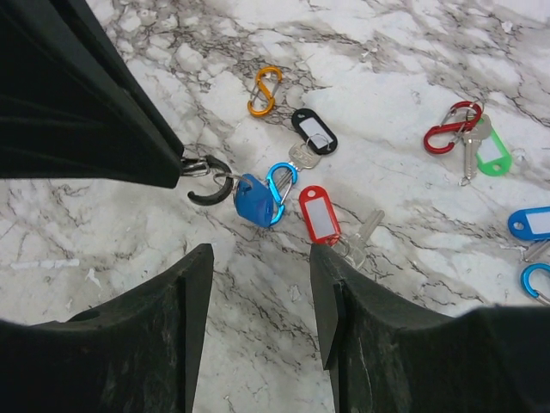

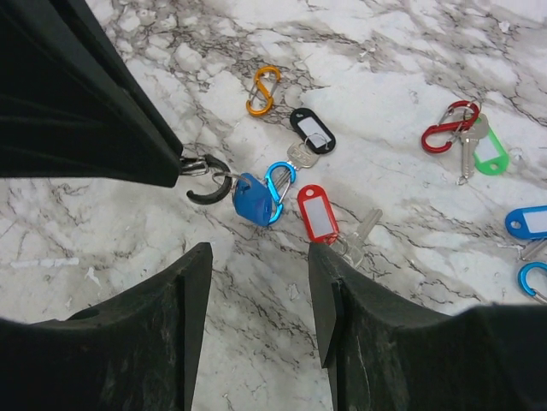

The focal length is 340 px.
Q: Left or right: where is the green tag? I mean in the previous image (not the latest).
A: right
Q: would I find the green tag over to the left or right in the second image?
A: right
